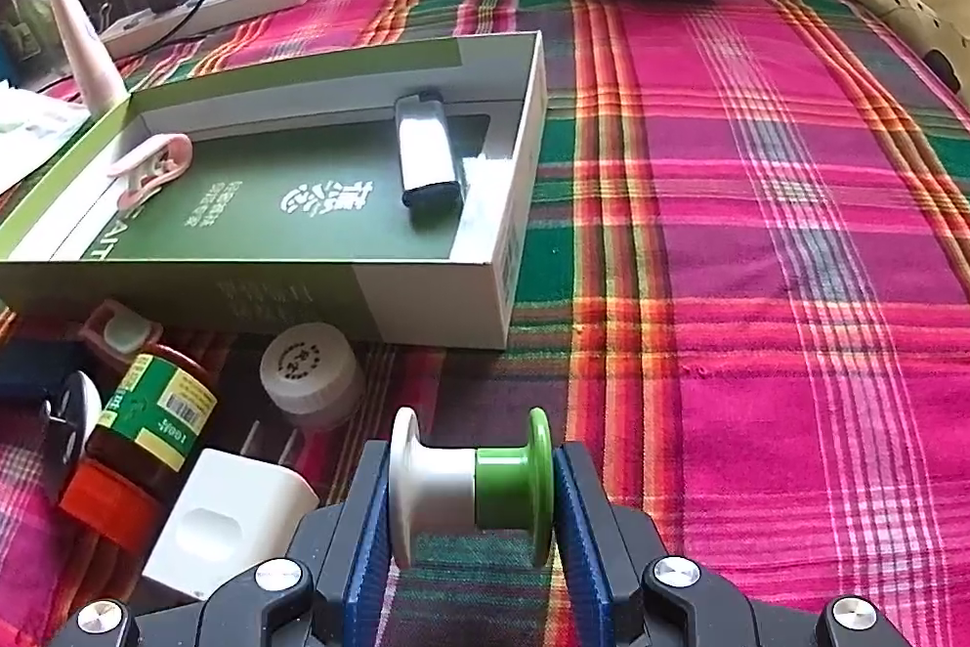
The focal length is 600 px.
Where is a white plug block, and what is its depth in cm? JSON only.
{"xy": [234, 523], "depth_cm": 12.9}
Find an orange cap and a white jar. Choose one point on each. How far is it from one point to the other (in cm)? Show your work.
Orange cap: pixel (108, 506), depth ~ 13.0 cm
White jar: pixel (308, 381), depth ~ 15.7 cm
Offset across the image ~ 5.9 cm
Depth offset = 15.7 - 13.0 = 2.7 cm
Distance = sqrt(offset across the image**2 + depth offset**2) = sqrt(5.9**2 + 2.7**2) = 6.5 cm
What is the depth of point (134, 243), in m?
0.247
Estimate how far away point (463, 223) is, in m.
0.216
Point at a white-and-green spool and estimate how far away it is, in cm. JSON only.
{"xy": [474, 484], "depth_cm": 11.0}
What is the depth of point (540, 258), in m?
0.199
